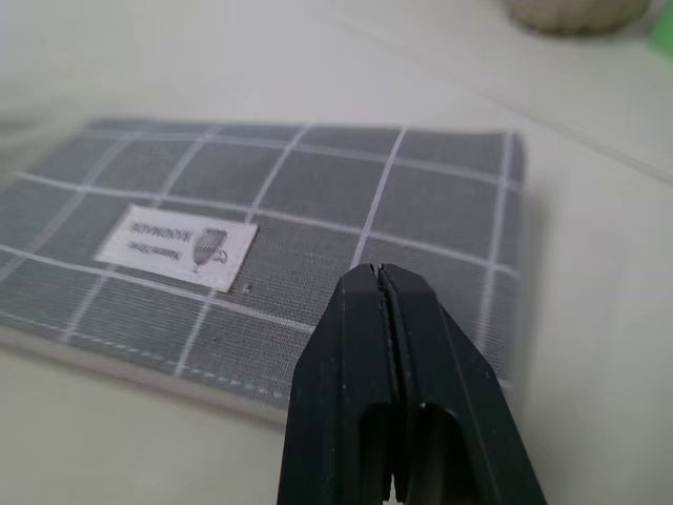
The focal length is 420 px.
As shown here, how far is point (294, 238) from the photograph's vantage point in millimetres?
135

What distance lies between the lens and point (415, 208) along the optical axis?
140mm

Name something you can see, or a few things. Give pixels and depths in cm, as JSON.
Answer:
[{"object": "small white label", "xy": [176, 247], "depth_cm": 13.9}]

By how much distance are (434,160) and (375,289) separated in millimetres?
94

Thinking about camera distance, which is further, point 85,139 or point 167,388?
point 85,139

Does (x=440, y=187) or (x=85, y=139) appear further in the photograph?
(x=85, y=139)

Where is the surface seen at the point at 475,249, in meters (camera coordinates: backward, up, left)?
(-0.130, 0.001, -0.045)

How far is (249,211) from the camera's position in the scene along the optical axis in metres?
0.147

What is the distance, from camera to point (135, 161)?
0.594ft

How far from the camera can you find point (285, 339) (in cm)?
11.4

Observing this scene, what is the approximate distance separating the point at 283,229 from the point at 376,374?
0.282 ft

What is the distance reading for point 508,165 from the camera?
15.2cm

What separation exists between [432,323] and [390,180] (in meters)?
0.090

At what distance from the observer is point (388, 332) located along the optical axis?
0.224ft

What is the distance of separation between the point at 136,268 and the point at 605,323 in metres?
0.160

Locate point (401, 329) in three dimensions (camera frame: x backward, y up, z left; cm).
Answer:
(-6.7, -1.3, -1.1)

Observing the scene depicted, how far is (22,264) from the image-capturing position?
5.87 inches
